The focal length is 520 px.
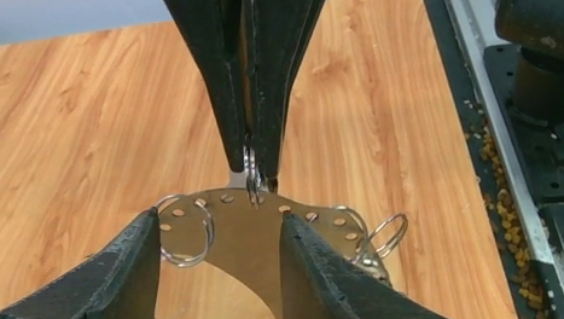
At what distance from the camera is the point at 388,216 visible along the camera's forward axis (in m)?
0.430

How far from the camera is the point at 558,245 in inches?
15.59

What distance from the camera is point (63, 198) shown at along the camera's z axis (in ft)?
1.628

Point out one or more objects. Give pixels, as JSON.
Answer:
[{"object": "loose silver split ring", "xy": [185, 235]}, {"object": "flat grey metal keyring", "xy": [242, 243]}]

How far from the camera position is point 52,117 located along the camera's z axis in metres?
0.595

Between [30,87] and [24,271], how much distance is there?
0.301m

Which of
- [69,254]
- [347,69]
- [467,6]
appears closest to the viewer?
[69,254]

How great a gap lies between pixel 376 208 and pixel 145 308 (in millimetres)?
343

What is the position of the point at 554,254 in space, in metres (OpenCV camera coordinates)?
(0.193, 0.068, 0.393)

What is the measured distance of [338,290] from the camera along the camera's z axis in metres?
0.093

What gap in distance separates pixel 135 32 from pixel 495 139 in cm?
47.9

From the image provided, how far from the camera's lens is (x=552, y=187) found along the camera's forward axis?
42.3 cm

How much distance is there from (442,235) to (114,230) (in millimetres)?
277

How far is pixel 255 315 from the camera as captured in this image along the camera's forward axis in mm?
383

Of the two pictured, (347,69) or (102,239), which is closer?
(102,239)

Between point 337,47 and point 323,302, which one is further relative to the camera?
point 337,47

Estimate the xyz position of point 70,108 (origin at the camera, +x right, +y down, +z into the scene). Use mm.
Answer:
(-253, -61, 602)

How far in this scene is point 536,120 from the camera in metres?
0.460
